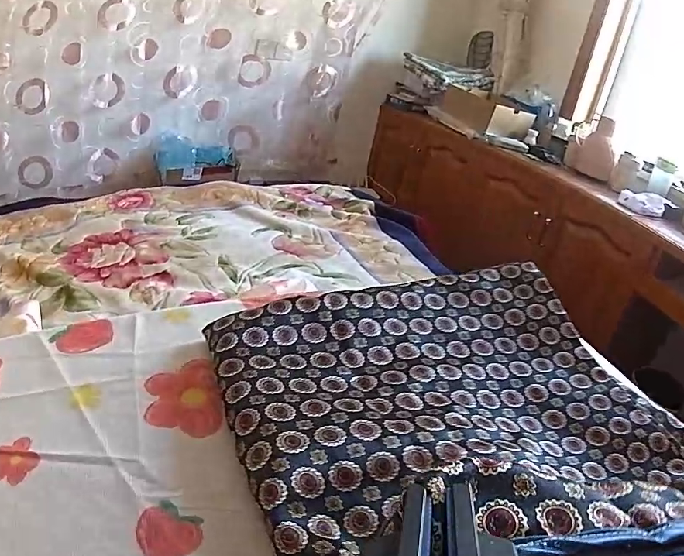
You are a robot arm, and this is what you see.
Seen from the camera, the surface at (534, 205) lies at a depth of 57.7 in.
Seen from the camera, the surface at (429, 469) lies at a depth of 8.6 in.
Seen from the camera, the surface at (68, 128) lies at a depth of 64.2 in.
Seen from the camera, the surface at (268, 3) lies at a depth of 68.7 in.
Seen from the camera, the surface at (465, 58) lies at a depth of 87.6 in.
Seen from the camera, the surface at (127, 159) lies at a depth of 71.4 in.
